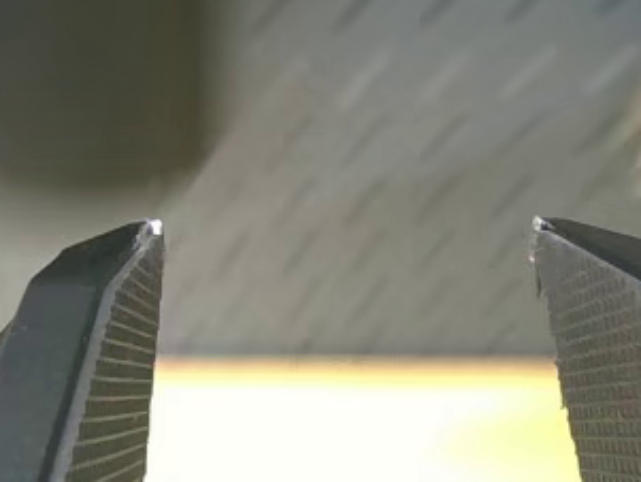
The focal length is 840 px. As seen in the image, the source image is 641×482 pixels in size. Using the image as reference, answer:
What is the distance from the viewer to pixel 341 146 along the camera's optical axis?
10.28 inches

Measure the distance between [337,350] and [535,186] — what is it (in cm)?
10.7

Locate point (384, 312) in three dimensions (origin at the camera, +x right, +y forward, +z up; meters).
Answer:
(0.023, 0.315, -0.026)

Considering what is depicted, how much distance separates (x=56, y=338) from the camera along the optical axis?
0.073 meters

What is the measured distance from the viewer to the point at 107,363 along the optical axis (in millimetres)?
74

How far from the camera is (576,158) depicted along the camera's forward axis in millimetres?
256

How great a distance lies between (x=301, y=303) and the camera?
0.316 meters

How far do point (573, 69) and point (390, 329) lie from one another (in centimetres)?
12.8

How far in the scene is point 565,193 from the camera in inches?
10.52

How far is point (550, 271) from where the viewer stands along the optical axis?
10.2cm

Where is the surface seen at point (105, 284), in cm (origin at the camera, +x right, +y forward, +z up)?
(-2.0, 7.9, -0.4)

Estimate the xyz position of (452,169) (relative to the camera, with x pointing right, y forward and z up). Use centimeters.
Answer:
(4.1, 26.4, 2.3)

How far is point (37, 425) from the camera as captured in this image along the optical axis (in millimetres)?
65

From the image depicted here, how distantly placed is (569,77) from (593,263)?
158 millimetres

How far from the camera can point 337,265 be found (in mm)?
301

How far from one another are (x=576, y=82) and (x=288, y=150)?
8.8cm
